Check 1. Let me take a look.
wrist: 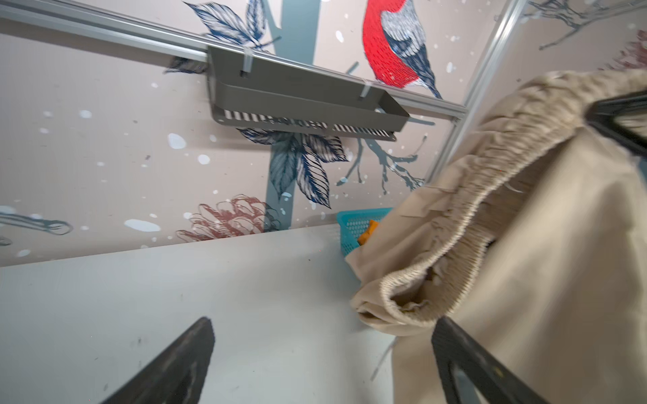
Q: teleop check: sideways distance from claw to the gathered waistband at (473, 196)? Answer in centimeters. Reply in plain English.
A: Best guess: 13.3 cm right.
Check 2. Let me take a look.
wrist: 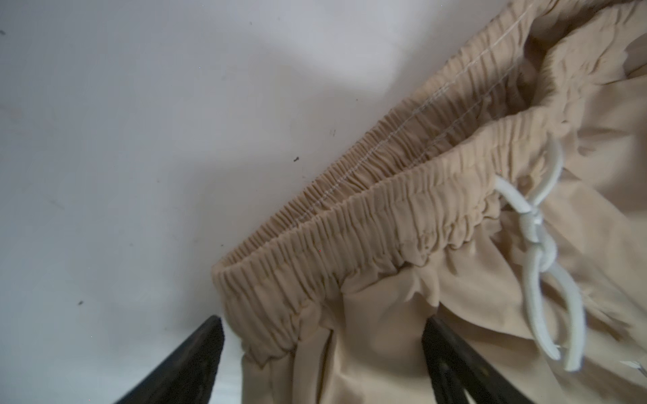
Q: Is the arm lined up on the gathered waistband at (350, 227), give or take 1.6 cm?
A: no
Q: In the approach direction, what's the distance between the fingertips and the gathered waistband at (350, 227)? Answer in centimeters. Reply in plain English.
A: Approx. 1.4 cm.
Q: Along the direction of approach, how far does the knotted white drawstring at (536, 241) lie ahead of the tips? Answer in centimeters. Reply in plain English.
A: 1.6 cm from the fingertips.
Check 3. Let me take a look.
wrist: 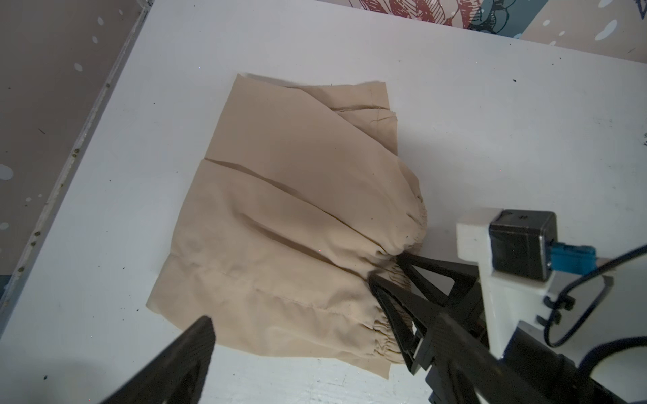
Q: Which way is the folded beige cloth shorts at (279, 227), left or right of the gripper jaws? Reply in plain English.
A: left
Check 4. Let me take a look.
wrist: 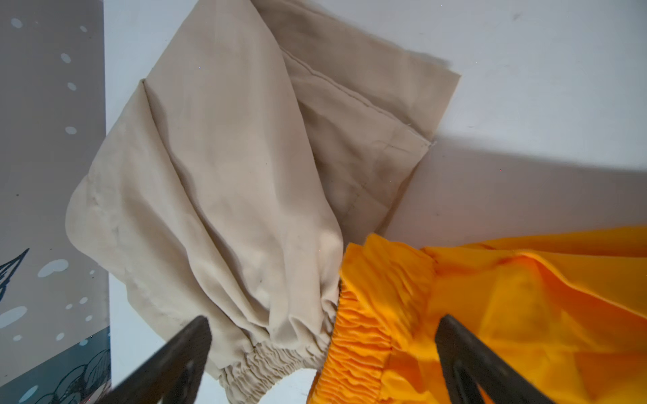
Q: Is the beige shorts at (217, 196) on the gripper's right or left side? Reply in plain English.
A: Confirmed: left.
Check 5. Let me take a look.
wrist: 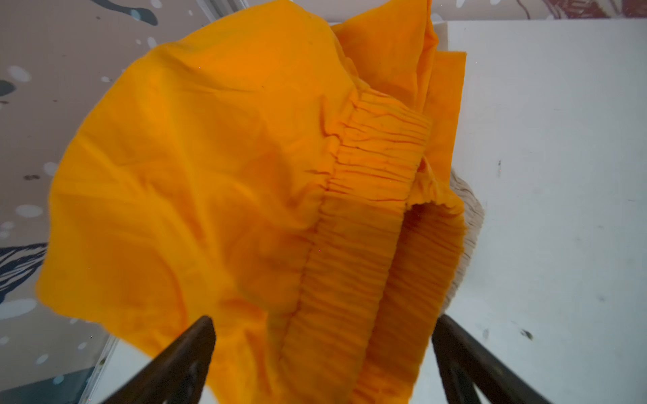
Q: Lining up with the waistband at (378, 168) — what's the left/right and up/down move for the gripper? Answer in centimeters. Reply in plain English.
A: 2.7 cm right and 5.2 cm up should do it.
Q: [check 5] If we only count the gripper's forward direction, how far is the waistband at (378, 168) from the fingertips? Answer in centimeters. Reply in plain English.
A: The waistband at (378, 168) is 3.7 cm ahead.
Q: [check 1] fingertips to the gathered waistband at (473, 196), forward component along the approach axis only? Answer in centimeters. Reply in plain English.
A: Around 11.4 cm to go.
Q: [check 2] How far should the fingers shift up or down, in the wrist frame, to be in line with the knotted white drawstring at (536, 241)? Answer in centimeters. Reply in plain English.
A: Go 2.9 cm up.
